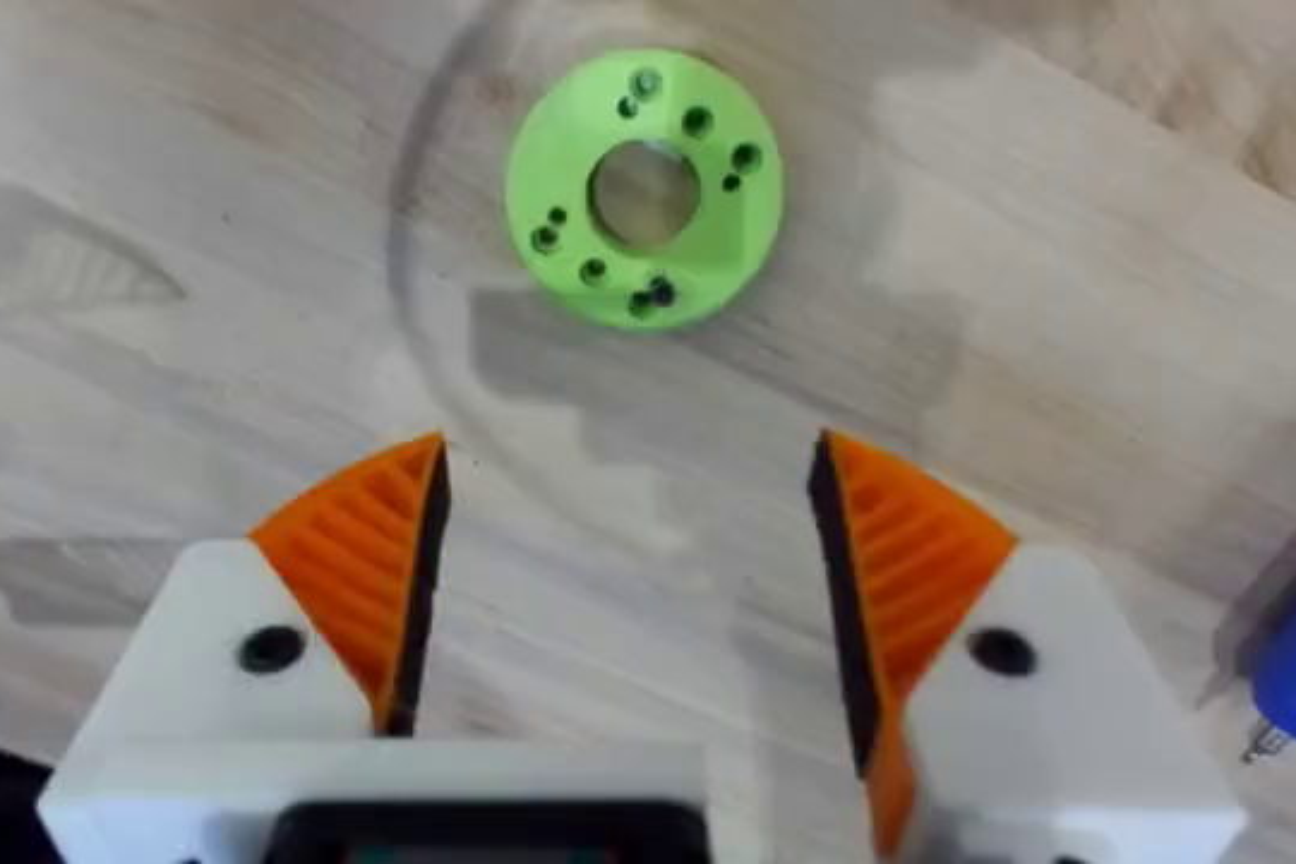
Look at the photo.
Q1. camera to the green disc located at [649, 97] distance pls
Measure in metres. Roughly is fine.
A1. Its depth is about 0.27 m.

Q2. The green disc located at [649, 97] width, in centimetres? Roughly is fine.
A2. Around 9 cm, I'd say.

